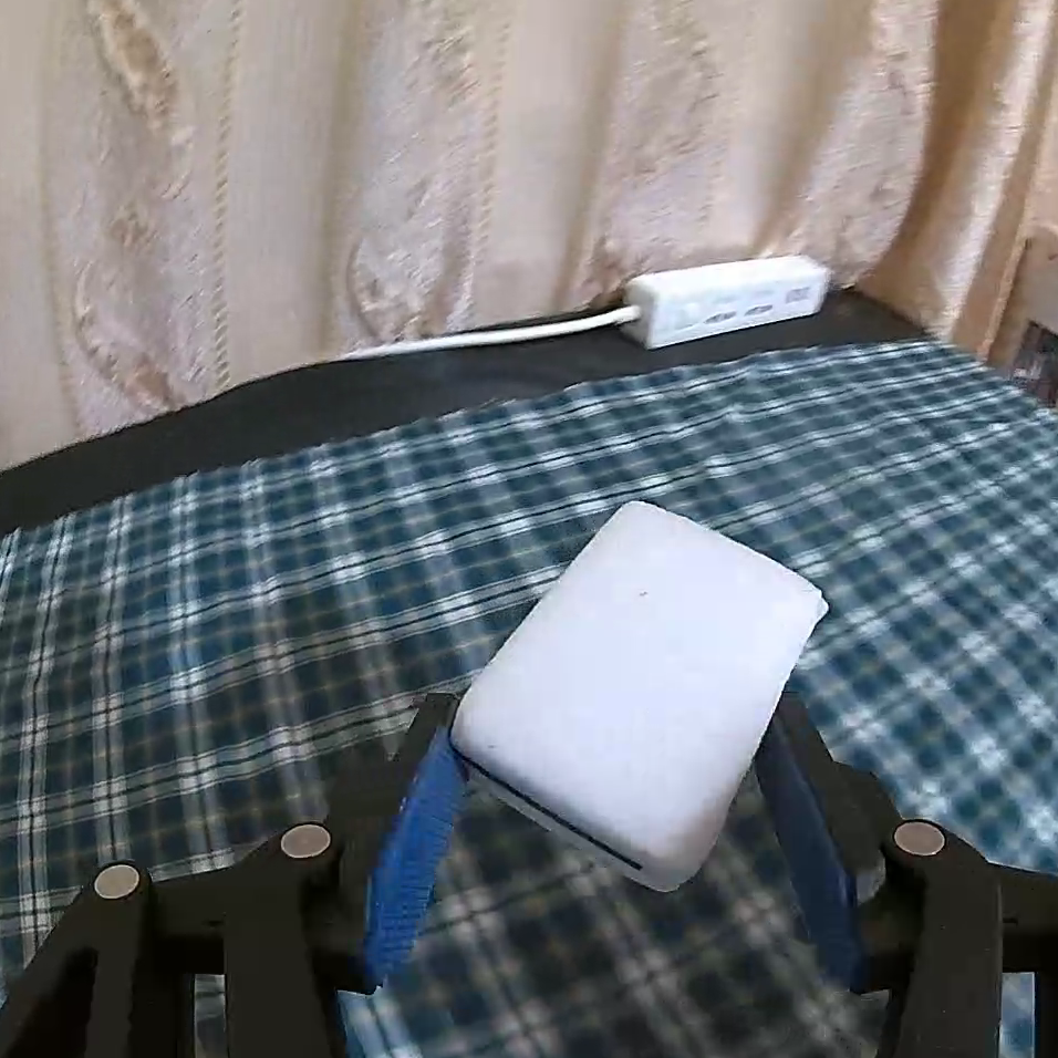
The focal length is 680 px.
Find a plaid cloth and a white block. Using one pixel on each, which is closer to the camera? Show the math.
Plaid cloth: pixel (155, 678), depth ≈ 21.9 cm
White block: pixel (622, 713), depth ≈ 10.3 cm
Depths: 10.3 < 21.9
Closer to the camera: white block
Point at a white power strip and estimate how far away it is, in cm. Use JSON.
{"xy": [690, 303], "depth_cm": 45.5}
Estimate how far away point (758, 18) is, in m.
0.356
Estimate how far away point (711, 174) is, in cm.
43.3
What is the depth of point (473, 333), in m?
0.420
